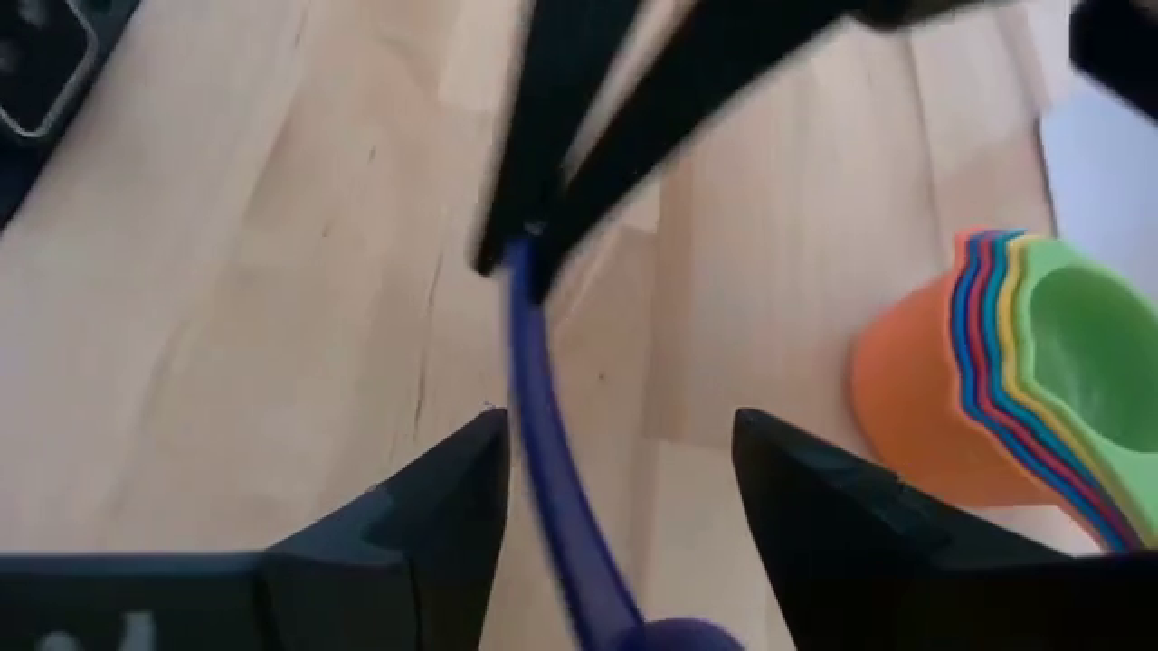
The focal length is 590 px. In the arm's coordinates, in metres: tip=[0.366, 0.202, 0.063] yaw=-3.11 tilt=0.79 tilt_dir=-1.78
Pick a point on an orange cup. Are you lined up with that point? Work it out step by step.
Orange cup: pixel (934, 445)
Going straight down, the gripper lands at: (544, 491)
Error right in the image ≈ 0.127 m
Error up in the image ≈ 0.016 m
Image right, in the arm's axes = (cos(yaw), sin(yaw)) = (cos(-3.11), sin(-3.11)) = (-1.000, -0.032)
Image up, in the arm's axes = (-sin(yaw), cos(yaw)) = (0.032, -1.000)
Move = error right × image right + error up × image up = 0.127 × (-1.000, -0.032) + 0.016 × (0.032, -1.000) = (-0.126, -0.020) m
Target = tip + move = (0.366, 0.202) + (-0.126, -0.020) = (0.240, 0.182) m
Length of the move = √((-0.126)² + (-0.020)²) = 0.128 m
Lined up (within 0.02 m)? 0.128 ≥ 0.02, so no
